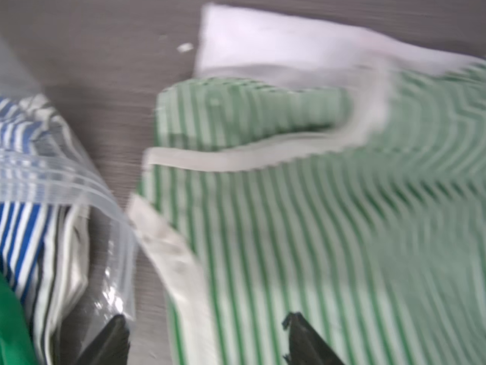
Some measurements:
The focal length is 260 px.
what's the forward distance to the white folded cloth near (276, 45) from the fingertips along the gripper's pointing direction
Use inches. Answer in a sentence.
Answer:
In the pointing direction, the distance still to close between the jaws and the white folded cloth near (276, 45) is 5.8 inches.
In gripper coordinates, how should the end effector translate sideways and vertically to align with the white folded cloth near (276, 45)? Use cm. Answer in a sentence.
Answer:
Aligning the claw with the white folded cloth near (276, 45) in the gripper's own frame takes 4.1 centimetres to the right and 8.7 centimetres up.
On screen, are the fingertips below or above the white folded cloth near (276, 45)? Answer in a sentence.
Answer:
The fingertips appear below the white folded cloth near (276, 45) in the picture.
